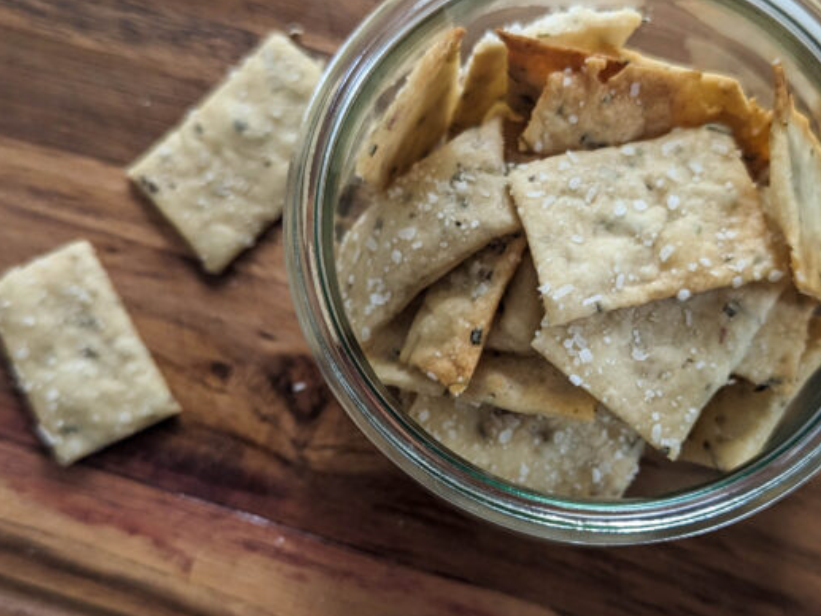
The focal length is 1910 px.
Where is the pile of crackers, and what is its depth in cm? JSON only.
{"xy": [591, 254], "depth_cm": 32.2}
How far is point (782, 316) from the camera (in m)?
0.331
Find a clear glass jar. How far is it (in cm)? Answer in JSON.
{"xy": [688, 32], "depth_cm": 36.7}
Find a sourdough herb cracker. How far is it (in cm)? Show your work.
Location: (643, 223)
Edges: (524, 232), (761, 210)
Apparent size = √((761 − 524)² + (232 − 210)²) = 238 px
True size ≈ 4.0 cm
Depth = focal length × true size / apparent size = 1910 × 4.0 / 238 = 32.1 cm
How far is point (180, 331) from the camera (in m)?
0.378
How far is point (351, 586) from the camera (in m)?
0.373
